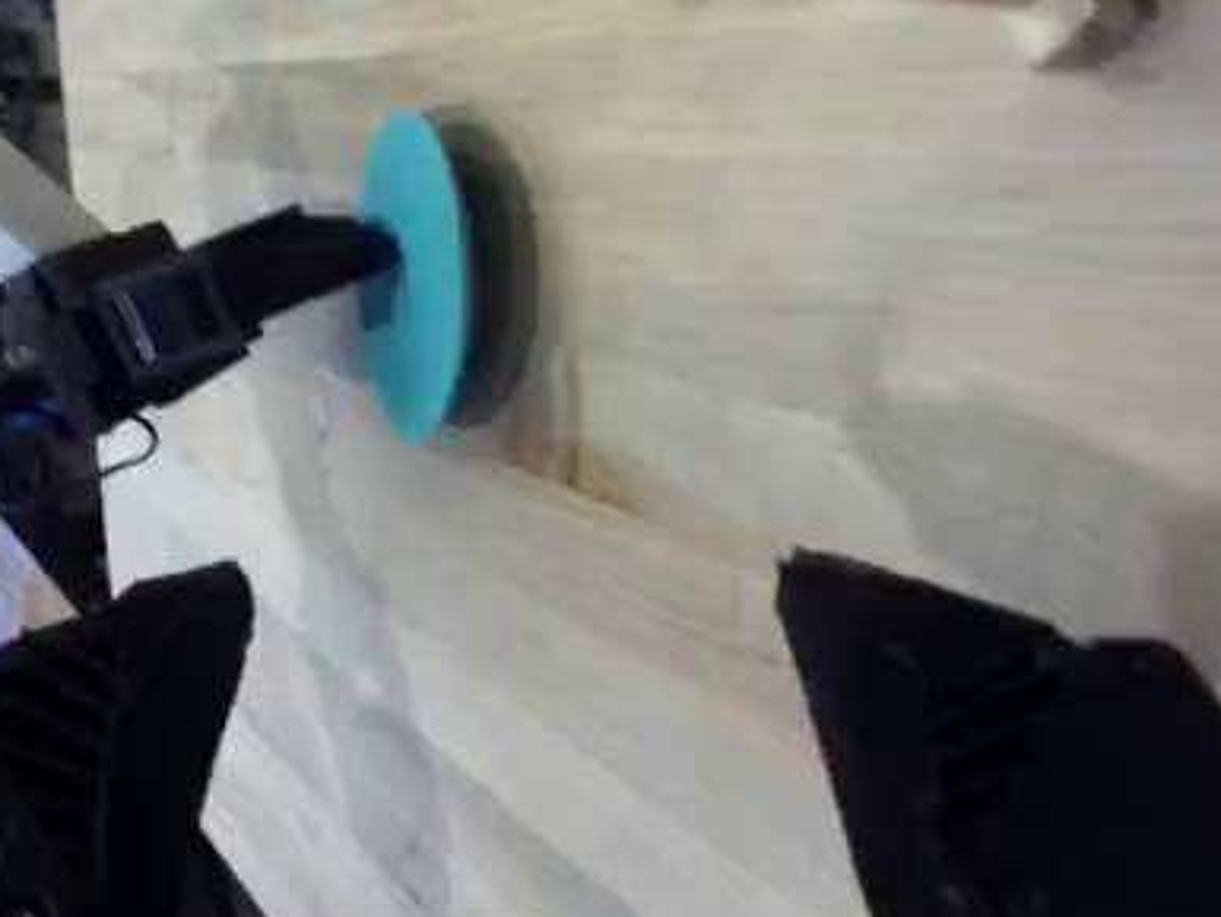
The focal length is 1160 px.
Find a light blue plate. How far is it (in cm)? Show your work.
Position in the image: (417, 299)
Opposite edges: (417, 112), (417, 439)
Size in the image = 439 - 112 = 327 px
Real size: about 11.3 cm
Depth = focal length * real size / size in the image = 1160 * 11.3 / 327 = 40.1 cm
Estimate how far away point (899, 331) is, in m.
0.262
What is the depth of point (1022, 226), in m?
0.233
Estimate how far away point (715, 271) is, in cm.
30.7
